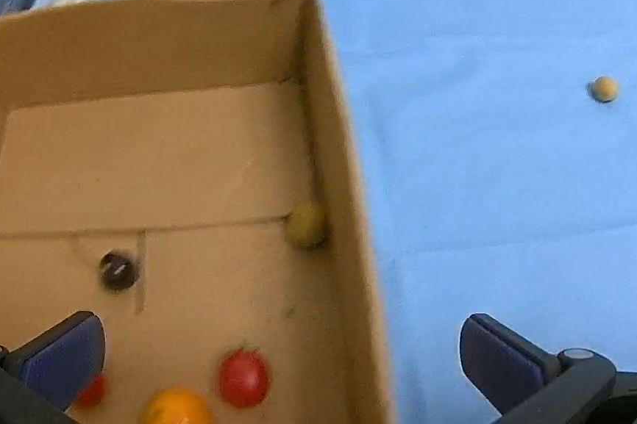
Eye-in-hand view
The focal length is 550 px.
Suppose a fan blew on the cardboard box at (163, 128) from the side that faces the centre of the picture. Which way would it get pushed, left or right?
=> left
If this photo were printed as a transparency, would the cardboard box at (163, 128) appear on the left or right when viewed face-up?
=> left
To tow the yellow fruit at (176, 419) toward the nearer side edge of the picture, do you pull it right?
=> no
